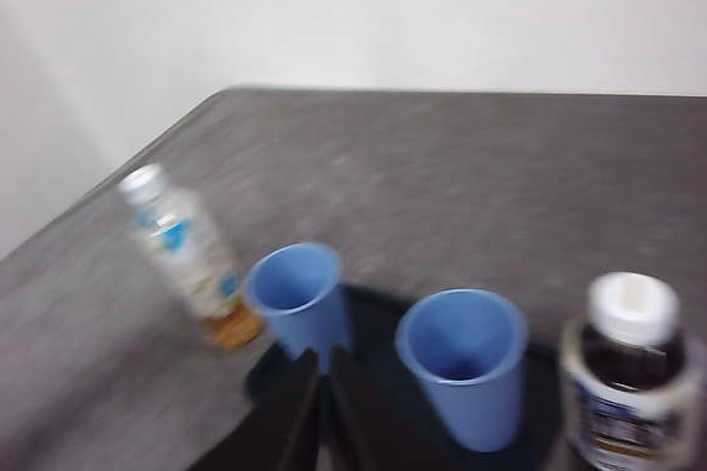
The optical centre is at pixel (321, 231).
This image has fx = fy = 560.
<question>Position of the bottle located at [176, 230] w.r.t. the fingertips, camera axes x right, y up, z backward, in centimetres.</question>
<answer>(-12.4, 3.1, -35.0)</answer>
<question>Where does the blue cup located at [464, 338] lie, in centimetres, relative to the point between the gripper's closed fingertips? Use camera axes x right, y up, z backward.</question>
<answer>(10.9, -5.3, -30.7)</answer>
